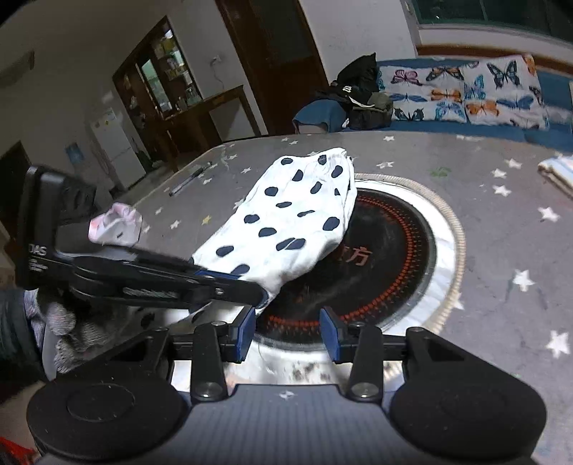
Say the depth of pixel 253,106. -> 236.4 cm
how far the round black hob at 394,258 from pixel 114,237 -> 45.6 cm
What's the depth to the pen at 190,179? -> 57.6 cm
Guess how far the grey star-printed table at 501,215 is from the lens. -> 19.6 cm
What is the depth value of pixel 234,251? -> 29.3 cm
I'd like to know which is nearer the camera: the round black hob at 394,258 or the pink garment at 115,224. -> the round black hob
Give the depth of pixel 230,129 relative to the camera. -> 271.4 cm
